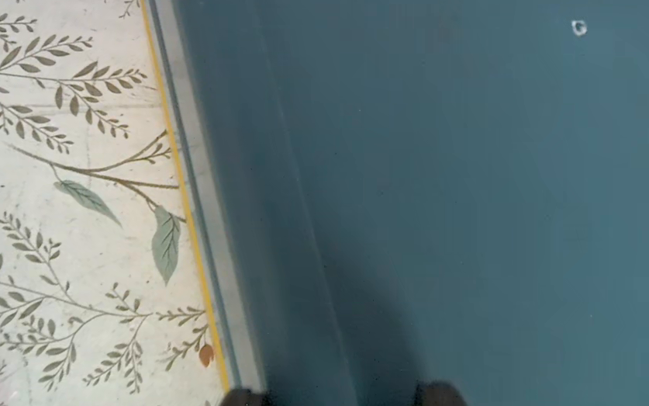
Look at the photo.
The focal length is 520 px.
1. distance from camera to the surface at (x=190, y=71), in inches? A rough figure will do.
About 4 inches.
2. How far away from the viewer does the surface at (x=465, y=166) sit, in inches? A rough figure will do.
About 4 inches.
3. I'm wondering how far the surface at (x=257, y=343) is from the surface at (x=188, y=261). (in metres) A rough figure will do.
About 0.22 metres.
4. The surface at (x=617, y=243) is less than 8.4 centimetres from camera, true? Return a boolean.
False
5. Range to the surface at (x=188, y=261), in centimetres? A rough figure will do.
About 31 centimetres.
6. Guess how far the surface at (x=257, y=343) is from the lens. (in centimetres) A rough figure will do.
About 9 centimetres.
